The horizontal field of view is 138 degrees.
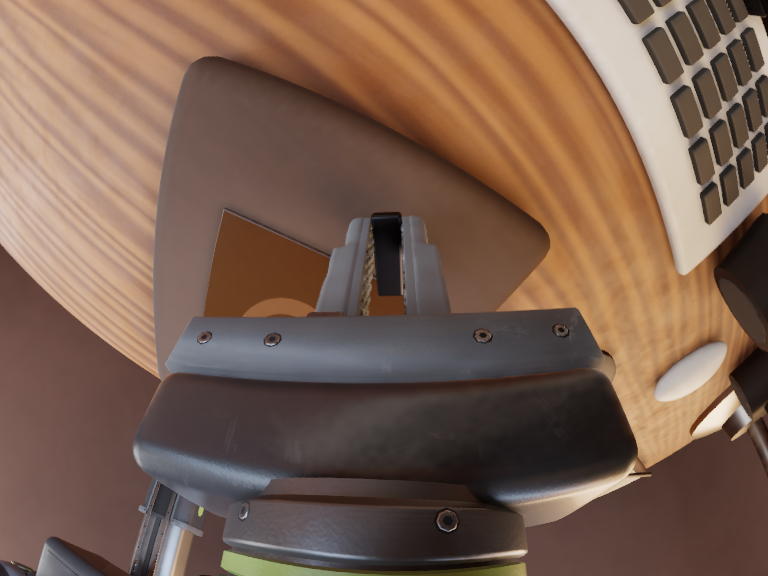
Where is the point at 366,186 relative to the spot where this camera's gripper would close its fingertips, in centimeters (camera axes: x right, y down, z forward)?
(-1.1, -2.7, 0.5)

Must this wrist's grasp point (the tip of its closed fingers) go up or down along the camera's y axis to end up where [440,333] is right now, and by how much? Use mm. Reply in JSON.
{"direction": "down", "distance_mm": 38}

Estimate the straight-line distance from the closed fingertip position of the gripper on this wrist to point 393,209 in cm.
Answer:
2.1

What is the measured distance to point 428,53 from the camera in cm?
14.8

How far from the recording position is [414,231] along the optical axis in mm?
140

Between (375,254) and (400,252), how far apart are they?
0.013 meters

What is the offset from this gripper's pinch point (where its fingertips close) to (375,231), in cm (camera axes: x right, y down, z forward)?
(-0.6, 0.0, -0.7)

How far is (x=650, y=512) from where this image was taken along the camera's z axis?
897 mm

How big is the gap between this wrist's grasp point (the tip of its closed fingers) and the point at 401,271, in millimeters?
22

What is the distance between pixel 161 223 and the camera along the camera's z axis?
18.2 cm

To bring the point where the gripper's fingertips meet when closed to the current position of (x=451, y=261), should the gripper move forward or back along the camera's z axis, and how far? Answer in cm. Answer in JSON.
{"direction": "forward", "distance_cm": 3.2}

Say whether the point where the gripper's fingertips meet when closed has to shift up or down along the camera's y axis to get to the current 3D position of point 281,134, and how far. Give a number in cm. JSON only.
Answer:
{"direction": "up", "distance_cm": 5.3}

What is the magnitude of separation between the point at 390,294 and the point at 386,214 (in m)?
0.048

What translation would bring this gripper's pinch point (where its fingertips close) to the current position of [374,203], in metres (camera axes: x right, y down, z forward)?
(-0.007, -0.019, 0.011)

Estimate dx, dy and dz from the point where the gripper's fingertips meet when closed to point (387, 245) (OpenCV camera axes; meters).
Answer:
(0.000, 0.006, -0.002)

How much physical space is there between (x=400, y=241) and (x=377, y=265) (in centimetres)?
1.9

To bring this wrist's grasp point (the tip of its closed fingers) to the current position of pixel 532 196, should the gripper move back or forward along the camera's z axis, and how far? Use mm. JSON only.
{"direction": "forward", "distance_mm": 38}

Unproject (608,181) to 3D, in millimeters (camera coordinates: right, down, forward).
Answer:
(165, -78, 185)

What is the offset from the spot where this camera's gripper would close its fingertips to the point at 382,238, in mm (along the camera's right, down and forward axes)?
(-3, 3, -5)

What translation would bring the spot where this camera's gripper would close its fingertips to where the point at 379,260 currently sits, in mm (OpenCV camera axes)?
(-4, 13, 3)
